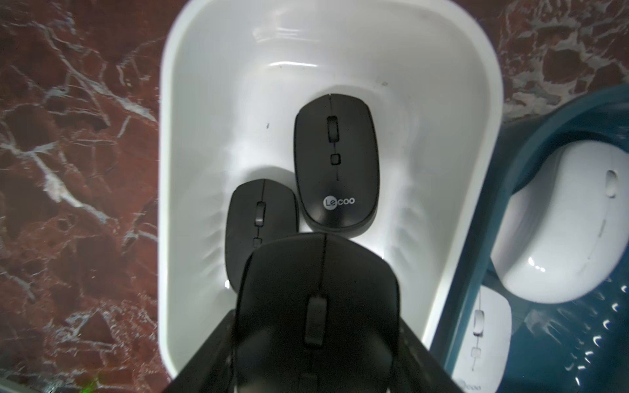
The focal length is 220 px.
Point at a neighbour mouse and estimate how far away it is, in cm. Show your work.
Position in the image: (315, 339)
Edge pixels: (236, 312), (399, 312)
Size in pixels = 399 - 236 = 163 px
Physical size ≈ 5.5 cm
Depth = focal length * physical size / size in pixels = 220 * 5.5 / 163 = 7.4 cm
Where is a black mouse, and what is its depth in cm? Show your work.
Position in the image: (337, 168)
Edge pixels: (295, 168), (378, 161)
Size in pixels = sqrt((378 - 295)^2 + (168 - 161)^2) = 83 px
Physical size ≈ 5.6 cm
Depth = focal length * physical size / size in pixels = 220 * 5.6 / 83 = 14.8 cm
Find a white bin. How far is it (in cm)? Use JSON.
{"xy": [254, 56], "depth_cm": 15.4}
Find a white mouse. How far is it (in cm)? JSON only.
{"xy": [562, 239], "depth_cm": 14.0}
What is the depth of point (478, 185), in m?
0.108
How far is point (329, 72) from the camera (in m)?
0.156
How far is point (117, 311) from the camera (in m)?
0.227
